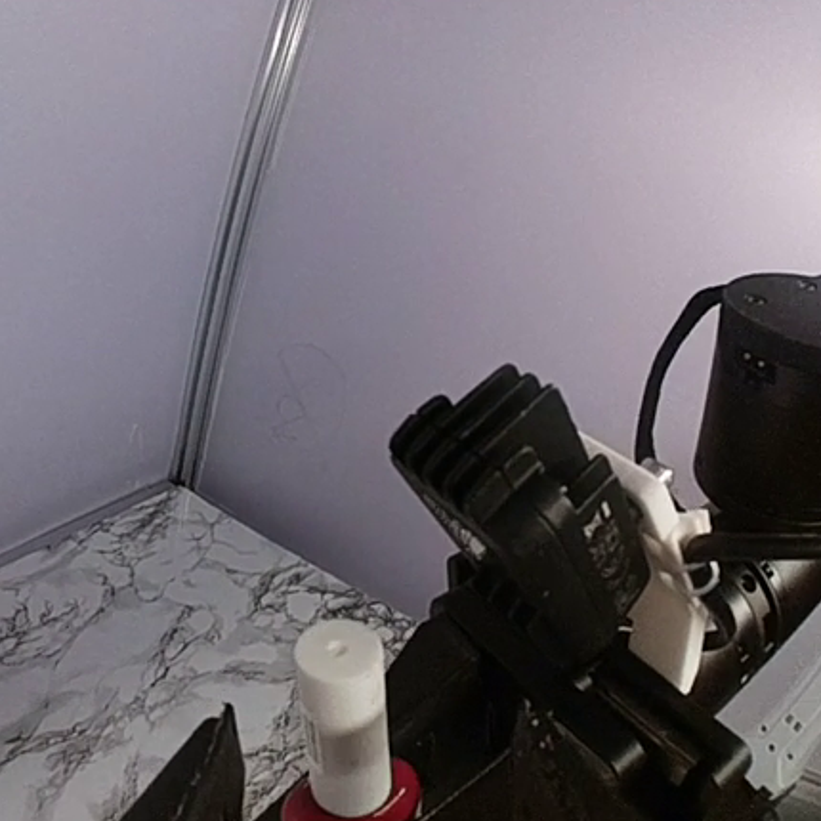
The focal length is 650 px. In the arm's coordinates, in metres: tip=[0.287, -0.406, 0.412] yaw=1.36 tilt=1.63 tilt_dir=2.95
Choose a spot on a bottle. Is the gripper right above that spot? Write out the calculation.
Bottle: at (361, 795)
Where the gripper would land: below the picture
Offset right in the picture ~ 0.004 m
Offset up in the picture ~ 0.009 m
Picture right, in the arm's axes = (cos(yaw), sin(yaw)) = (cos(1.36), sin(1.36)) = (0.209, 0.978)
Picture up, in the arm's axes = (-sin(yaw), cos(yaw)) = (-0.978, 0.209)
Move = offset right * picture right + offset up * picture up = 0.004 * (0.209, 0.978) + 0.009 * (-0.978, 0.209) = (-0.008, 0.006) m
Goal = tip + move = (0.287, -0.406) + (-0.008, 0.006) = (0.279, -0.400) m
Distance to move = sqrt((-0.008)**2 + 0.006**2) = 0.010 m
Lined up (within 0.02 m)? 0.010 < 0.02, so yes
